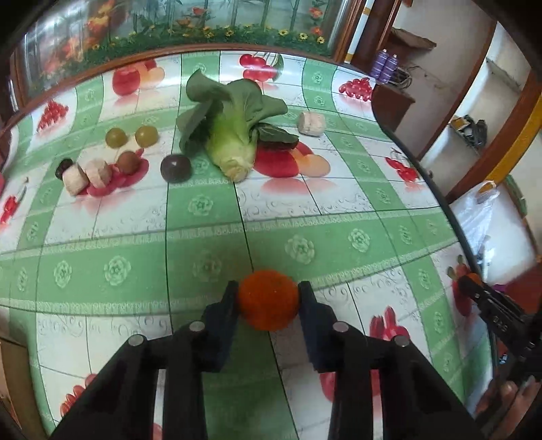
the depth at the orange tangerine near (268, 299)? roughly 10.0 cm
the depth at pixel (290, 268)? roughly 14.4 cm
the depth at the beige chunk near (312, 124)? roughly 22.0 cm
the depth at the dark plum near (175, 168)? roughly 15.3 cm
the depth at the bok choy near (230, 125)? roughly 15.7 cm
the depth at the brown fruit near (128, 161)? roughly 15.2 cm
